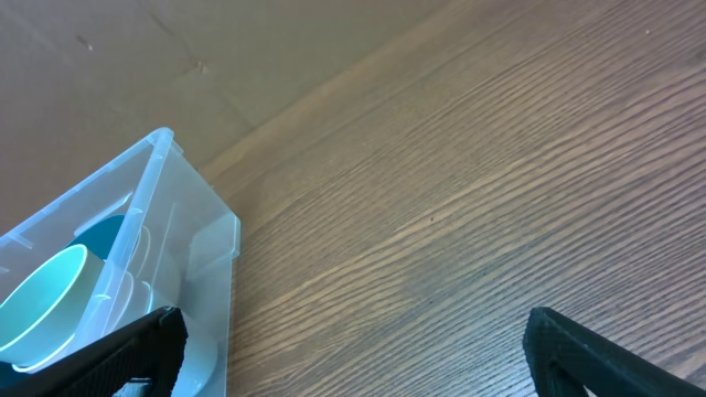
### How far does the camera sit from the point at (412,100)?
428 millimetres.

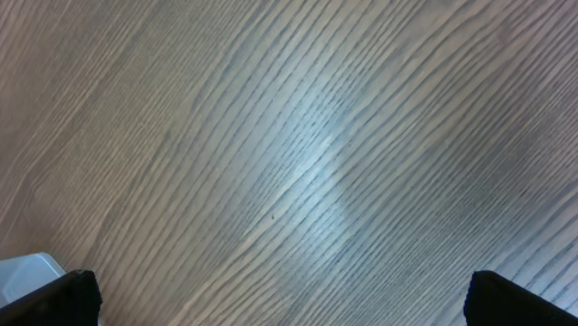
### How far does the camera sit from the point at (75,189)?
397 millimetres.

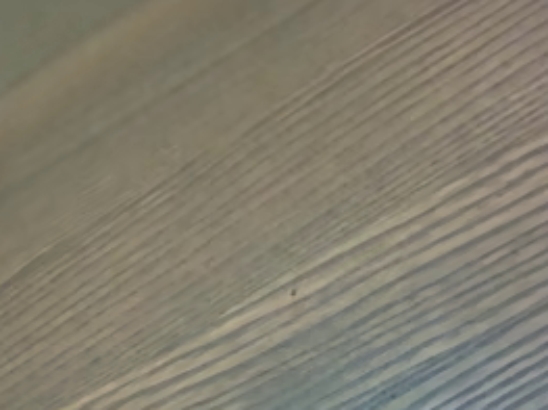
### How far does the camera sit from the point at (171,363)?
297 millimetres.

